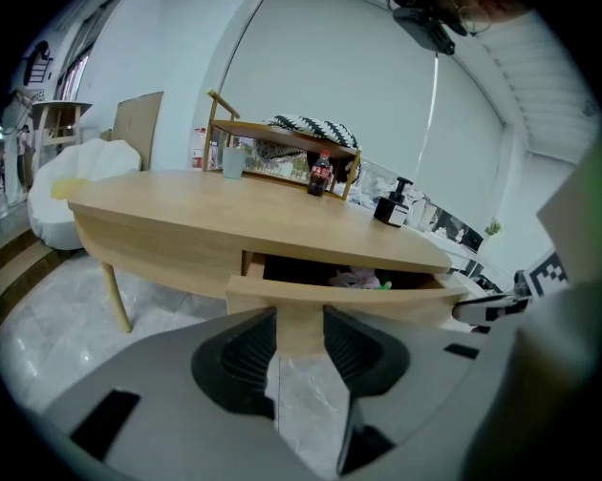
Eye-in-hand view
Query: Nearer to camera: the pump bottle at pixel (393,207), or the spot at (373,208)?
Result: pump bottle at pixel (393,207)
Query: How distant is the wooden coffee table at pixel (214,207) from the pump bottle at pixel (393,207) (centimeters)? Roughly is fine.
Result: 41
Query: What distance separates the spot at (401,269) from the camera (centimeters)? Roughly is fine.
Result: 17
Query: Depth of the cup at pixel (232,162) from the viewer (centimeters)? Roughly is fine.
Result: 40
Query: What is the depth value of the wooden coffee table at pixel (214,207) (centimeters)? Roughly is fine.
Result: 17
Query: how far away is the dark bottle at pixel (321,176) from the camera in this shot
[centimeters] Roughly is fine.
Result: 46
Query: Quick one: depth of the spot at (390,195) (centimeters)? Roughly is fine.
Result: 37
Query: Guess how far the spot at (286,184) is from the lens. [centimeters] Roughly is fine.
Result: 60
